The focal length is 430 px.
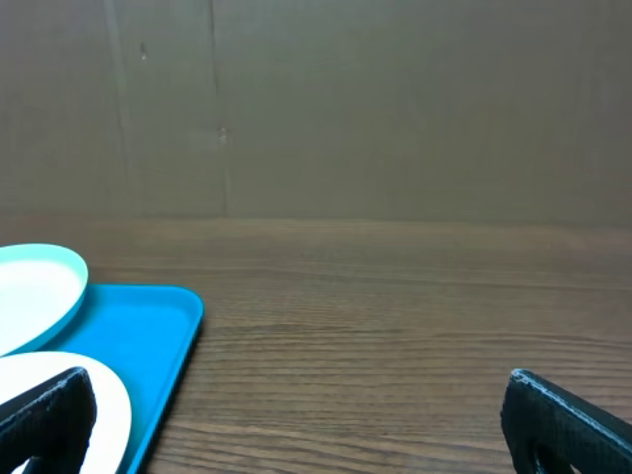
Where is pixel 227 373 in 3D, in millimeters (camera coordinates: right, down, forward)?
(-74, 113, 352)

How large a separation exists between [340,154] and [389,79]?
4.56 inches

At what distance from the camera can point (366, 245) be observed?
563 millimetres

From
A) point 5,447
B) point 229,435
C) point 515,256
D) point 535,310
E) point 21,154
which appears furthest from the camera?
point 21,154

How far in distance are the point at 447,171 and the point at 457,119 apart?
7.2 centimetres

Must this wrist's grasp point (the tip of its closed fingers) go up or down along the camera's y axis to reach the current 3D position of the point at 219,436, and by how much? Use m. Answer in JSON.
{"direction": "down", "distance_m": 0.106}

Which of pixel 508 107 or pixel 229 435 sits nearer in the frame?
pixel 229 435

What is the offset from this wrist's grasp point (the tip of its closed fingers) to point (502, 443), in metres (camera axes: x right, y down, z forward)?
(0.131, 0.106, 0.201)

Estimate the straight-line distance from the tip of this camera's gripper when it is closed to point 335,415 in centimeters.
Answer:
24.1

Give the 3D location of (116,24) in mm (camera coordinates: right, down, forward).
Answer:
(-261, -278, 542)

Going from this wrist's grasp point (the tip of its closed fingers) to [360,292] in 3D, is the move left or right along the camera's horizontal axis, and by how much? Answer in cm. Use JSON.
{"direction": "right", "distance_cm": 5.1}

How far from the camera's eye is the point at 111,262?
0.52 meters

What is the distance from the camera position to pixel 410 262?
0.52m

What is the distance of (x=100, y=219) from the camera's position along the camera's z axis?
25.18 inches

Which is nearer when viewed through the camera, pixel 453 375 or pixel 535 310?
pixel 453 375

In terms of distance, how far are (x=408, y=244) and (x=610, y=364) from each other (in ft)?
0.84

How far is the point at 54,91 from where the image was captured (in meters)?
0.58

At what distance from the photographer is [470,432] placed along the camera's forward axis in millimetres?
304

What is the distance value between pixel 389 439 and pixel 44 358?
27.0cm

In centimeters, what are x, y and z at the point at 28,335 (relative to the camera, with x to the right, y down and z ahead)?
(-26.3, 9.0, 37.5)

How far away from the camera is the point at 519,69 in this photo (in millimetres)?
537

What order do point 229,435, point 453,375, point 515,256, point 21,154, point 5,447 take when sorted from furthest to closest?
point 21,154 → point 515,256 → point 453,375 → point 229,435 → point 5,447

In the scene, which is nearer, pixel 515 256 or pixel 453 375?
pixel 453 375

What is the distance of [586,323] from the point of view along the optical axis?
1.365ft

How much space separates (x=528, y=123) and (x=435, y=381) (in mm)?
386

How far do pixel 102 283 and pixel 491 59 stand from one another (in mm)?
539

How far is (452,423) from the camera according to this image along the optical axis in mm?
311
